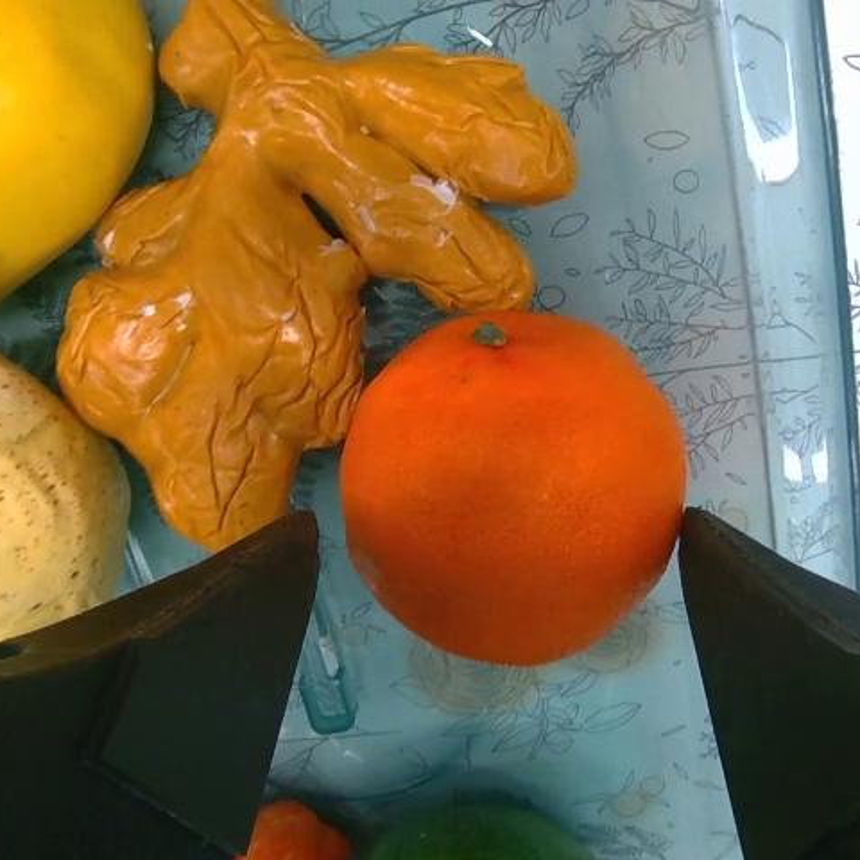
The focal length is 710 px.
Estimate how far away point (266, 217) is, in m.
0.15
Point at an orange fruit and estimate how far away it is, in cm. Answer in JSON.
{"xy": [513, 466], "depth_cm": 12.7}
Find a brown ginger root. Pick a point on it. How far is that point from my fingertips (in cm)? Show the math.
Where the fingertips would meet: at (497, 528), depth ≈ 14.9 cm
Brown ginger root: at (210, 348), depth ≈ 15.2 cm
Forward = object depth - fingertip depth = 15.2 - 14.9 = 0.3 cm
Right of the fingertips ≈ -6.2 cm
Down from the fingertips ≈ -3.9 cm
Straight-line distance = √(forward² + right² + down²) = √(0.3² + (-6.2)² + (-3.9)²) = 7.3 cm
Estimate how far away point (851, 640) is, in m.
0.08
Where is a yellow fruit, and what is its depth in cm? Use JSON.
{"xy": [43, 81], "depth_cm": 12.6}
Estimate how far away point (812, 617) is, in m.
0.09
